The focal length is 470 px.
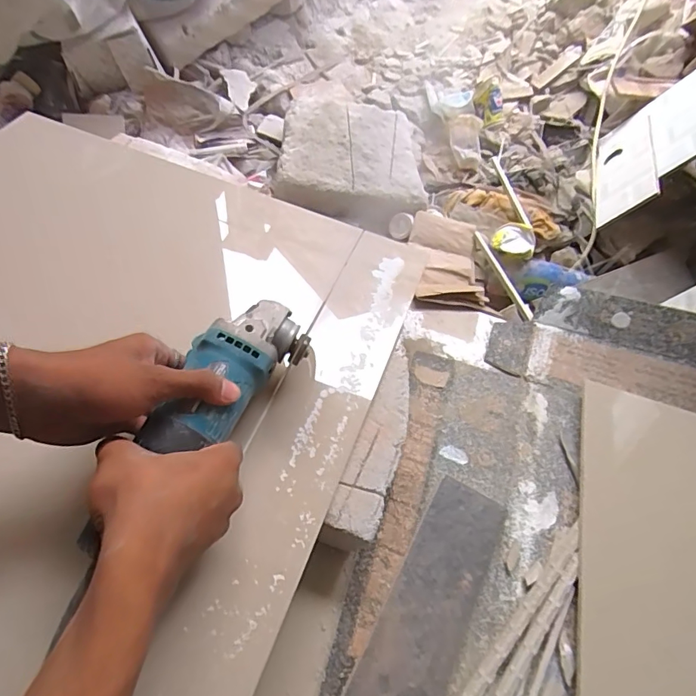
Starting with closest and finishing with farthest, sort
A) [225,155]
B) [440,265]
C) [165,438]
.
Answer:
[165,438] → [440,265] → [225,155]

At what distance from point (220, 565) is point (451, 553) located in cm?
22.6

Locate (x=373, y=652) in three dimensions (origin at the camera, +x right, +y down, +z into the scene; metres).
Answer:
(0.022, 0.269, 0.417)

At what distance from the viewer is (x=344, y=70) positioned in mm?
1024

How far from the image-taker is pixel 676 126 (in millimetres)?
771

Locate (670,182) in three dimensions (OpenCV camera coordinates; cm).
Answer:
(53.1, -27.3, 80.3)

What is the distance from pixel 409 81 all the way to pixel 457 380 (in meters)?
0.759

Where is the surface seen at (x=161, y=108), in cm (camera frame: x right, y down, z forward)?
(-34.0, -43.6, 85.9)

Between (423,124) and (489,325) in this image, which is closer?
(489,325)

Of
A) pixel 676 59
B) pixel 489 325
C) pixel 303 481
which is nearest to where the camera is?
pixel 303 481

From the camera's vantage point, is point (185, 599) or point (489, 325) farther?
point (489, 325)

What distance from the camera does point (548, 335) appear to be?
62.8cm

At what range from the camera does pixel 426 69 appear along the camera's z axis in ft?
3.492

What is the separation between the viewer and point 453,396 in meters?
0.582

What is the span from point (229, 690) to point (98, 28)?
91.2 centimetres

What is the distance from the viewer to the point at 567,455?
0.552m

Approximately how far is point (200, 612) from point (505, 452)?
0.359 m

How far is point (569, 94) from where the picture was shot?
3.332 feet

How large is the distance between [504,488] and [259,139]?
737mm

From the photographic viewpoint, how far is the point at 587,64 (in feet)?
3.250

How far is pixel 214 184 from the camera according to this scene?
2384 mm

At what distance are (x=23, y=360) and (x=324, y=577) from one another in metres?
0.322
